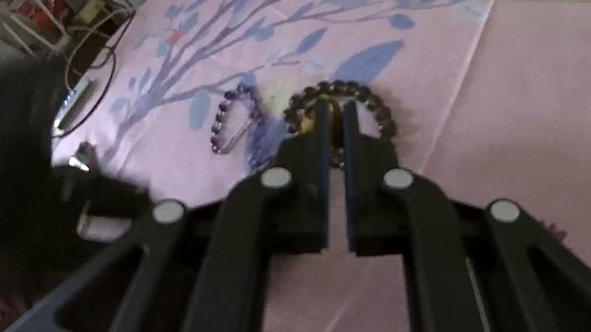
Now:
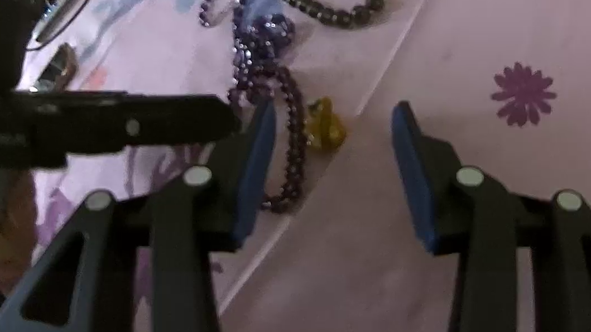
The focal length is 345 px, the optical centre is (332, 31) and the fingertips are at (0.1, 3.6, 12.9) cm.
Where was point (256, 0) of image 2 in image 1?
[265, 129]
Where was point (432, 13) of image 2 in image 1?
[445, 159]
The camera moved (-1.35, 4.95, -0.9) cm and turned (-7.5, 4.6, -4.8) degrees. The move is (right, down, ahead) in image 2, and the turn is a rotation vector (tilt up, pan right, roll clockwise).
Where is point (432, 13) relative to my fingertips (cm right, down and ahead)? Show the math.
Same point in image 1: (445, 159)
Lens distortion: too large to triangulate
Estimated depth ≈ 15.7 cm
Right of the camera ≈ 4.7 cm
Down from the camera ≈ -0.8 cm
Offset = (right, down, depth) - fingertips = (4.7, -0.8, 15.7) - (0.1, 3.6, 12.9) = (4.6, -4.4, 2.8) cm
Is that point where the fingertips would close? no
